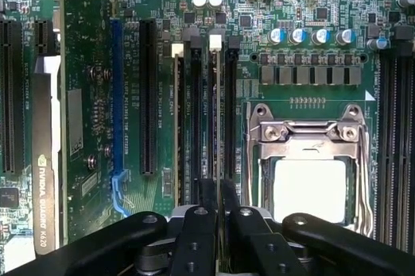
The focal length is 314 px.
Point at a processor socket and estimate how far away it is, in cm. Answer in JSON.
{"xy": [308, 189], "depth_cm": 18.4}
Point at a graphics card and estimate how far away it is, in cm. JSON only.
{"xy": [47, 162], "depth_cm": 12.0}
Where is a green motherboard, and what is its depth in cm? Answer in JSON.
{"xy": [321, 2], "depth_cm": 18.7}
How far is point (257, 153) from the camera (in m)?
0.187
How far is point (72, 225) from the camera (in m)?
0.124
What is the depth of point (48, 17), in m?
0.188
